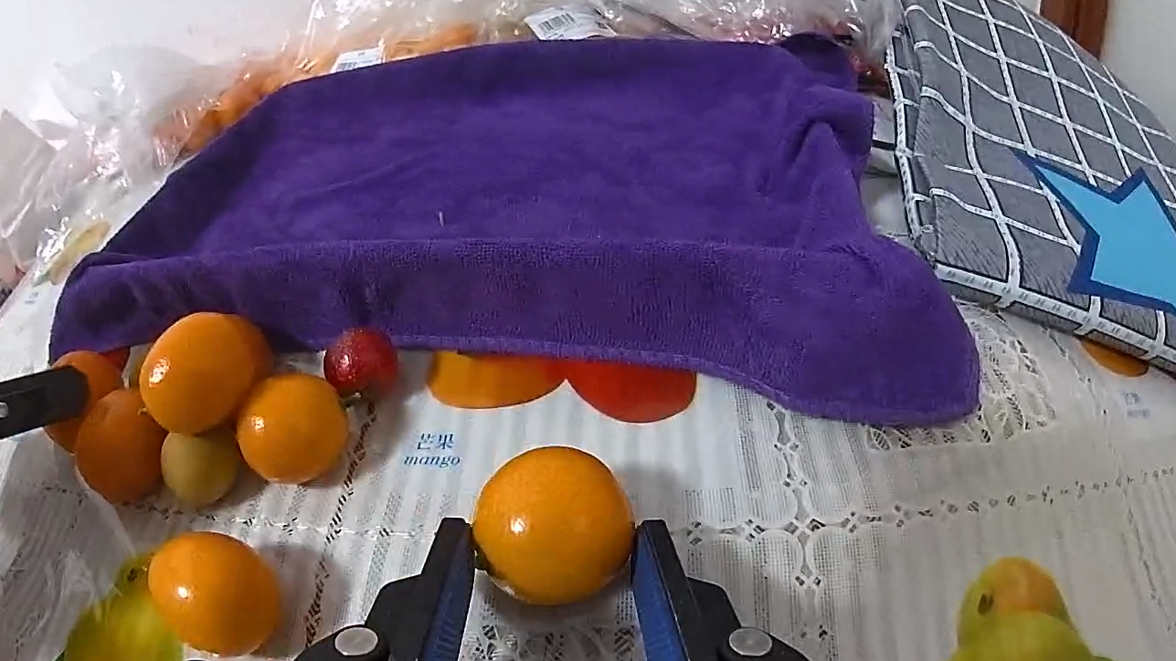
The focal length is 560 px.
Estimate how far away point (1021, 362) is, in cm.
14.1
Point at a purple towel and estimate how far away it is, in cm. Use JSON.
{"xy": [645, 201], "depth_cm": 21.1}
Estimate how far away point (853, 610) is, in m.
0.110
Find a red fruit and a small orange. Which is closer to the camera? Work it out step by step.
Red fruit: pixel (361, 361), depth ~ 15.8 cm
Small orange: pixel (554, 519), depth ~ 10.6 cm
Depths: 10.6 < 15.8
Closer to the camera: small orange
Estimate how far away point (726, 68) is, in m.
0.257
